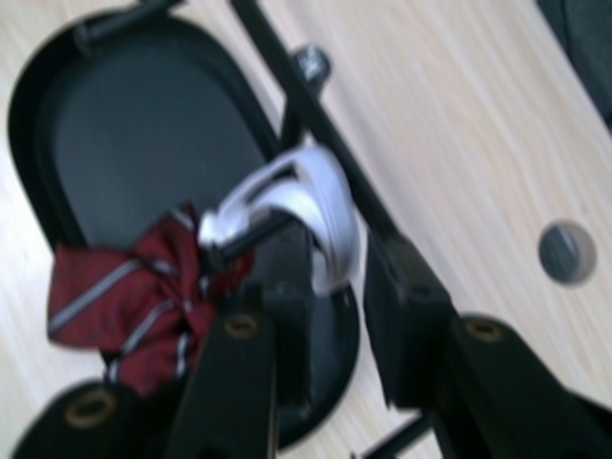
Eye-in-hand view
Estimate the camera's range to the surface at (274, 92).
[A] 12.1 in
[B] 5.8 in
[A]

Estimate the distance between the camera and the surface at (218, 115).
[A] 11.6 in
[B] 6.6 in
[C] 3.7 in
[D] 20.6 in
[A]

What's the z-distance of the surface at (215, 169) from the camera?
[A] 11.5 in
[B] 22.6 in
[A]

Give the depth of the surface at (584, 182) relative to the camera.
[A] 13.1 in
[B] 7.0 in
[A]

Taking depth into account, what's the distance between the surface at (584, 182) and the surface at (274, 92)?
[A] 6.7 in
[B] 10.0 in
[B]

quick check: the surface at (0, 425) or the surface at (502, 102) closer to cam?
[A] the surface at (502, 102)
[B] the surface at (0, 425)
[B]

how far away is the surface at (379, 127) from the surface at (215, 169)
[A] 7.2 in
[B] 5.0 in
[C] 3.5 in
[B]

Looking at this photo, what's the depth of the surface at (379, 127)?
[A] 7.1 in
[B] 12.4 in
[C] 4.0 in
[B]

